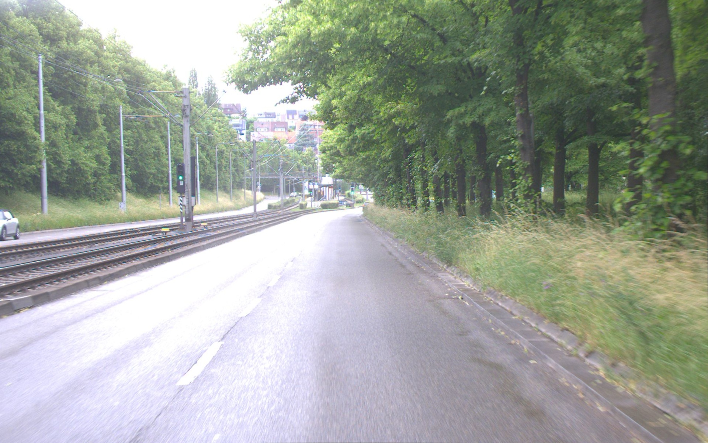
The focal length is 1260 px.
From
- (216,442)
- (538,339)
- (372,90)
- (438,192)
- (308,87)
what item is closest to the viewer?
(216,442)

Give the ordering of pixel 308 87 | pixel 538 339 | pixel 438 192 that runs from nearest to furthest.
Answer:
pixel 538 339
pixel 308 87
pixel 438 192

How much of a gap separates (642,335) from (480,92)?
20.6 meters

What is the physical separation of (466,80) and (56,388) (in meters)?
25.2

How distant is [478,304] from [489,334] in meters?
3.91

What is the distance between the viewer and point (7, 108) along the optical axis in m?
77.5

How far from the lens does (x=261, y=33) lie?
30.3 metres

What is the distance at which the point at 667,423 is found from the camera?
27.4 ft

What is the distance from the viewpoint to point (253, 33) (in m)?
30.3

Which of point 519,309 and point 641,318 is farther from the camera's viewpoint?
point 519,309

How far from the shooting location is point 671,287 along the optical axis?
32.9 ft

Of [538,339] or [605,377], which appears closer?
[605,377]

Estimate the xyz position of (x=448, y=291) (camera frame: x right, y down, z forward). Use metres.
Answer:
(1.62, 1.24, 21.18)

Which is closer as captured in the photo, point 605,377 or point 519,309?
point 605,377

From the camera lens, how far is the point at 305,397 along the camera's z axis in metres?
9.68

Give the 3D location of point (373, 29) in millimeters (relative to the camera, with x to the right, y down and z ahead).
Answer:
(484, -4155, 28256)

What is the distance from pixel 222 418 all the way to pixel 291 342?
4402 millimetres

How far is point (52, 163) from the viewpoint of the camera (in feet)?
260

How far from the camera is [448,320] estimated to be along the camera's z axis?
636 inches

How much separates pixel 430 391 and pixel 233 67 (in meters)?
20.9

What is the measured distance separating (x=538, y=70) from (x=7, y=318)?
16292 mm

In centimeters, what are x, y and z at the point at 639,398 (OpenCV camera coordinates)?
(210, 131, 919)

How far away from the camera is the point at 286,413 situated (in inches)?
354
